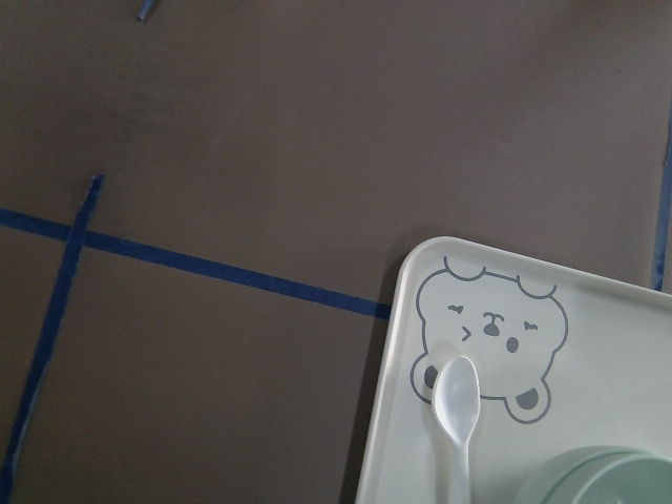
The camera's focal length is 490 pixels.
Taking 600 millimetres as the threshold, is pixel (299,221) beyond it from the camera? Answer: No
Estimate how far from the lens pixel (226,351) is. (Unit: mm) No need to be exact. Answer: 309 millimetres
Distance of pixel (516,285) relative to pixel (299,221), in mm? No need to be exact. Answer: 158 millimetres
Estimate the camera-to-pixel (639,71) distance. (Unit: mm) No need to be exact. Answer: 383 millimetres
